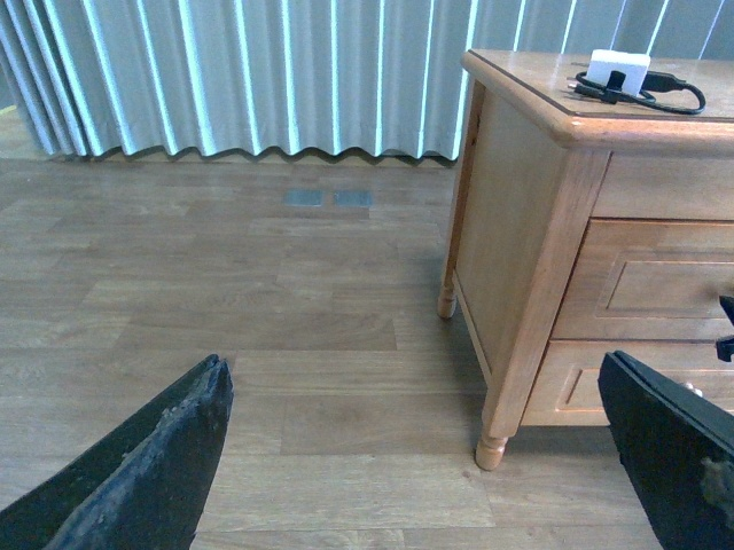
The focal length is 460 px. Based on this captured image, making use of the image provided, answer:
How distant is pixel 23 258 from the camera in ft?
3.782

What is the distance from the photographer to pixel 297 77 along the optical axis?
1671mm

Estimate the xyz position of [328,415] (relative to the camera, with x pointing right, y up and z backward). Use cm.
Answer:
(-6.2, -22.0, -74.8)

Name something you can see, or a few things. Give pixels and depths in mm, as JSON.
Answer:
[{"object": "charger", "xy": [618, 71], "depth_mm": 392}, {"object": "wooden cabinet", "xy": [522, 219], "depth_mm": 497}]

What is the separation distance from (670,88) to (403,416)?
0.565 m

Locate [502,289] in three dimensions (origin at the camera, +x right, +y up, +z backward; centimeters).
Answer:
(17.1, -1.0, -57.5)

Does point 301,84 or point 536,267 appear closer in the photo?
point 536,267

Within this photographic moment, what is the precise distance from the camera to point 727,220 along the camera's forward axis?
1.410 ft

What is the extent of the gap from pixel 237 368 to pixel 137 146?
134.6 cm

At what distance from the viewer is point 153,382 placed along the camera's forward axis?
804 mm

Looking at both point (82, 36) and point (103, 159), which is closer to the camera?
point (82, 36)

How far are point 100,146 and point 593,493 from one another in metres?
1.945

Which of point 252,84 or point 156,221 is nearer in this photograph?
point 156,221

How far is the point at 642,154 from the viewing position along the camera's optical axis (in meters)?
0.380

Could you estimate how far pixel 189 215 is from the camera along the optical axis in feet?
4.541

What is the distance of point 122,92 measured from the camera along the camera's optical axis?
64.88 inches

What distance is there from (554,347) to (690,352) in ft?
0.538

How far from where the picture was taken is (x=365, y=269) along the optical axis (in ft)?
3.752
